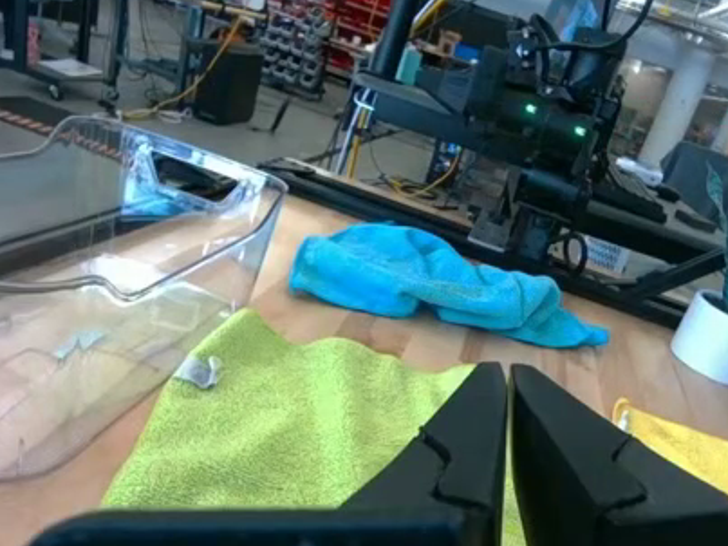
Is the gap between the fingertips and the green towel @ (277, 440) smaller than 300 millimetres?
[a] No
[b] Yes
[b]
Is the gap between the fingertips and the yellow towel @ (707, 460) smaller than 200 millimetres?
[a] No
[b] Yes
[a]
